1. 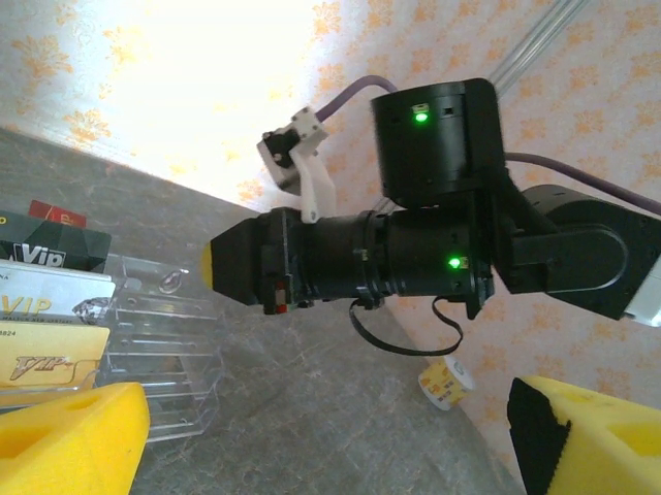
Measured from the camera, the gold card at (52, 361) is 26.2 centimeters away.
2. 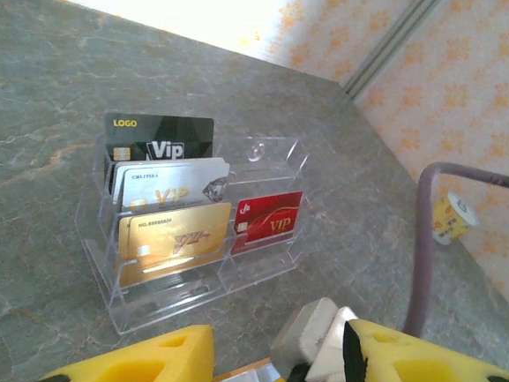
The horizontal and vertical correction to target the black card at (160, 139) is 8.6 centimeters to the left and 1.0 centimeters up.
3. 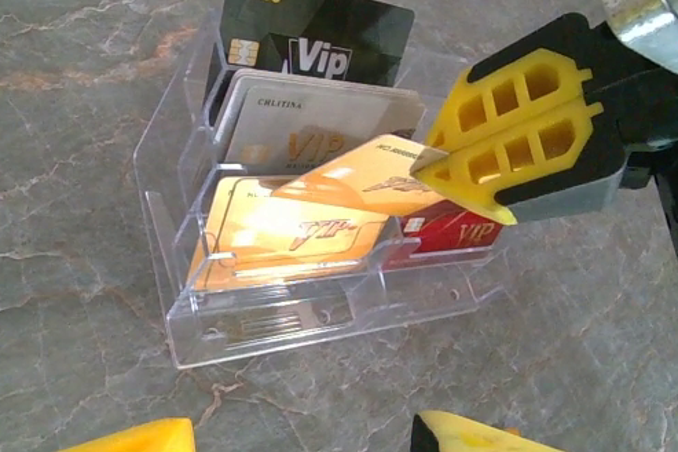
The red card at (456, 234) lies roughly 21.3 centimeters from the fingertips.
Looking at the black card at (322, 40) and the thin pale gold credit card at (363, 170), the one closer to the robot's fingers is the thin pale gold credit card.
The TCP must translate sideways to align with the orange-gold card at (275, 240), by 1.1 centimeters to the left.
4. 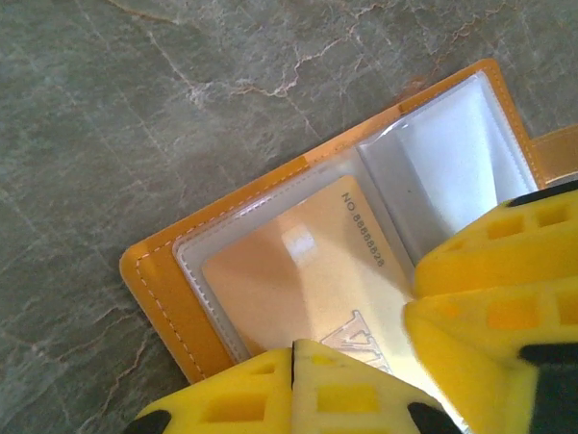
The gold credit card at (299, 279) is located 2.1 centimeters from the end effector's fingertips.
